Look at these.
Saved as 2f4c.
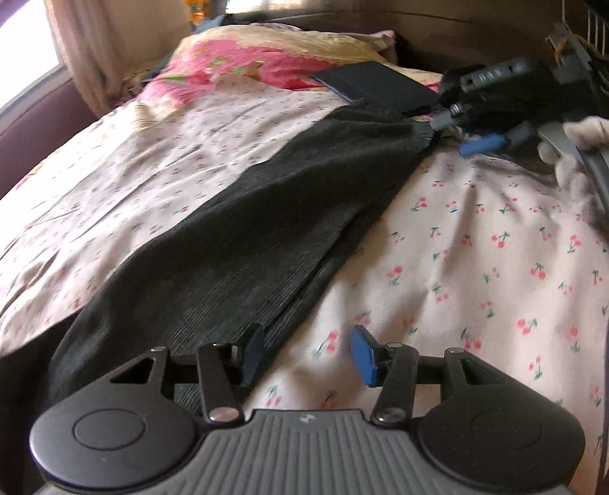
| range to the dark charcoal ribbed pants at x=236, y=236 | 222 mm |
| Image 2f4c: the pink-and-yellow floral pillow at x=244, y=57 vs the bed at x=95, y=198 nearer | The bed |
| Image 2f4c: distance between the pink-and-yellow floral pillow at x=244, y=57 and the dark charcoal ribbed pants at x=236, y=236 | 538 mm |
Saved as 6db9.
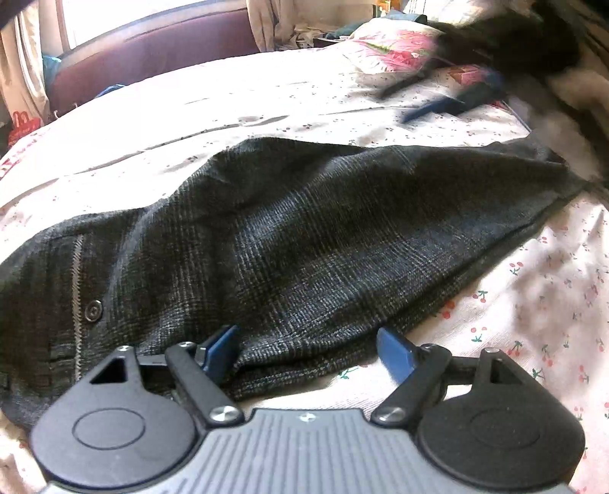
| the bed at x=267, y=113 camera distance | 392 mm |
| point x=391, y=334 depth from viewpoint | 120 mm |
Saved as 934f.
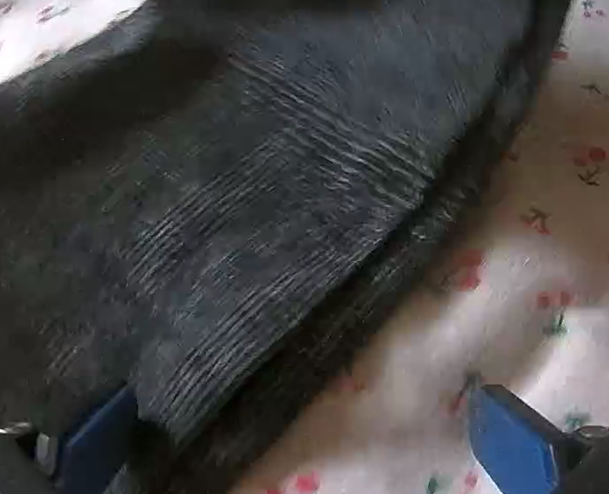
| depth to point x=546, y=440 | 101 mm |
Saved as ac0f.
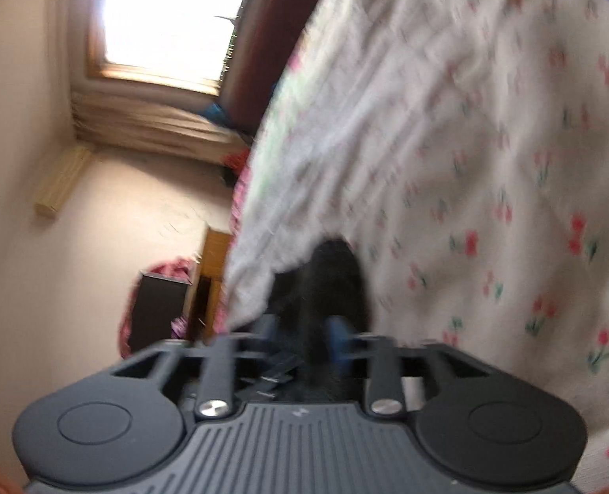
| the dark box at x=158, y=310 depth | 1801 mm |
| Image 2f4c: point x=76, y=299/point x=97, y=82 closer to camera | Point x=76, y=299 |
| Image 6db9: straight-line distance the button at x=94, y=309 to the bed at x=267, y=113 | 369 mm |
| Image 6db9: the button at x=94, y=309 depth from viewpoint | 142 mm |
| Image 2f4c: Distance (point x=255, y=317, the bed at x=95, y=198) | 393 mm |
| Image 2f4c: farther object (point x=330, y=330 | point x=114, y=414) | Point x=330, y=330 |
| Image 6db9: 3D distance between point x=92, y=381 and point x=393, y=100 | 592 mm |
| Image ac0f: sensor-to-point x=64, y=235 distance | 1867 mm |
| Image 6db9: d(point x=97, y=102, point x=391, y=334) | 1141 mm |
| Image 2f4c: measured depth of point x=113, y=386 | 61 mm |
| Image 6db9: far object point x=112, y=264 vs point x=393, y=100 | Point x=393, y=100 |
